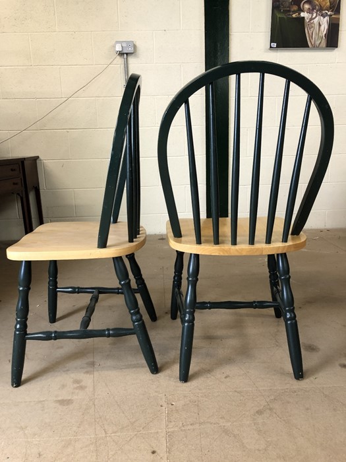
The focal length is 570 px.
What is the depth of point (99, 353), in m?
1.880
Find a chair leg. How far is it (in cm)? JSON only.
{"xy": [188, 317], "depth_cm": 168.3}
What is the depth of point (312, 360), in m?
1.811
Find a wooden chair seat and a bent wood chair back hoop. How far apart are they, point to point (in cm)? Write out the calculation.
Wooden chair seat: pixel (74, 241), depth: about 170.2 cm
Bent wood chair back hoop: pixel (257, 149), depth: about 158.1 cm
Offset in the image plane: about 58.4 cm
Depth offset = 170.2 - 158.1 = 12.1 cm
Distance = sqrt(offset in the image plane^2 + depth offset^2) = sqrt(58.4^2 + 12.1^2) = 59.6 cm
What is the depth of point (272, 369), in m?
1.757
